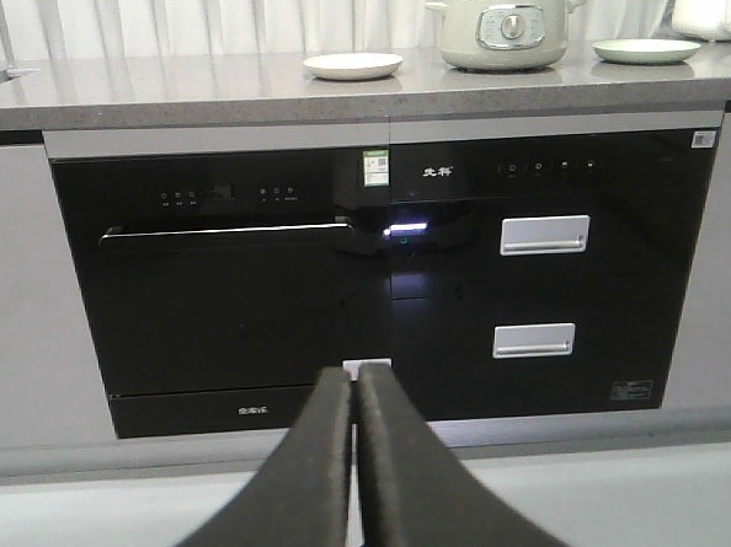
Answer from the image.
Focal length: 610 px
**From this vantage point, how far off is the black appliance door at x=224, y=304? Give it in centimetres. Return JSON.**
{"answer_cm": 120.8}

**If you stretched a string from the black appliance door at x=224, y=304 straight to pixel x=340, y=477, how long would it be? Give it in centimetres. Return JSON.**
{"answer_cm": 116.3}

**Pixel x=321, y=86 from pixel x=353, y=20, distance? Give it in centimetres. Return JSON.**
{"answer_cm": 56.7}

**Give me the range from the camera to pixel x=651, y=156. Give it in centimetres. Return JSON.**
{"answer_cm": 109.7}

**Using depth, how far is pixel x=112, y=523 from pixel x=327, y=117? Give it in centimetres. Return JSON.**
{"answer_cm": 96.6}

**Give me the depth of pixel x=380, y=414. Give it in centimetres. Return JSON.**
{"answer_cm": 9.8}

